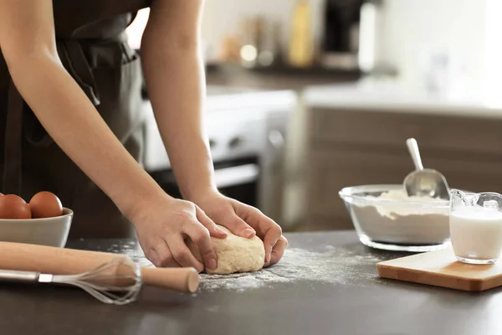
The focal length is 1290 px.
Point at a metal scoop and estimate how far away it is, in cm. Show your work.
Position in the image: (424, 177)
Edges: (406, 141), (448, 200)
Size in the image = √((448 − 406)² + (200 − 141)²) = 72 px
Real size ≈ 11.5 cm
Depth = focal length × real size ÷ size in the image = 1290 × 11.5 ÷ 72 = 206.0 cm
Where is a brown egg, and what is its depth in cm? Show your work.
Position in the image: (45, 205)
Edges: (29, 203), (62, 207)
Size in the image = √((62 − 29)² + (207 − 203)²) = 33 px
Real size ≈ 4.4 cm
Depth = focal length × real size ÷ size in the image = 1290 × 4.4 ÷ 33 = 172.0 cm
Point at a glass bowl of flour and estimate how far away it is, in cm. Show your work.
Position in the image: (397, 219)
Edges: (340, 196), (448, 233)
Size in the image = √((448 − 340)² + (233 − 196)²) = 114 px
Real size ≈ 17.2 cm
Depth = focal length × real size ÷ size in the image = 1290 × 17.2 ÷ 114 = 194.6 cm
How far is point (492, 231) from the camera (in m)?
1.74
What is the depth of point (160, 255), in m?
1.69
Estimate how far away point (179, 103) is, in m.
2.02
